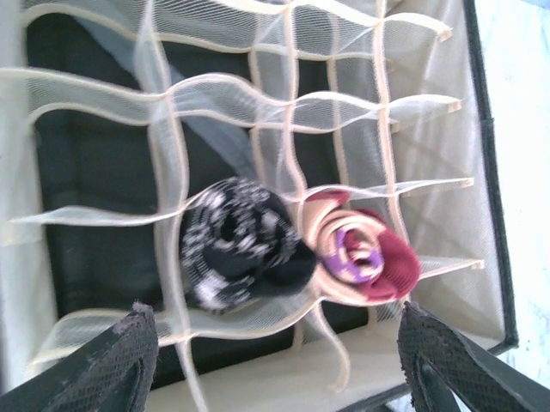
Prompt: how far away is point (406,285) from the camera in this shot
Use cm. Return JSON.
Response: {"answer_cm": 21.9}

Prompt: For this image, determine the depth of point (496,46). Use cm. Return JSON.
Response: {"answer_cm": 44.8}

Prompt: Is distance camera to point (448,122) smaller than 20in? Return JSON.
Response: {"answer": true}

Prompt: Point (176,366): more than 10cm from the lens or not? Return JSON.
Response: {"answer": true}

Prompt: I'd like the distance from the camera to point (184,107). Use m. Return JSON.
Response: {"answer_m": 0.252}

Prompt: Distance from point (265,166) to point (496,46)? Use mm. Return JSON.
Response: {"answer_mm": 396}

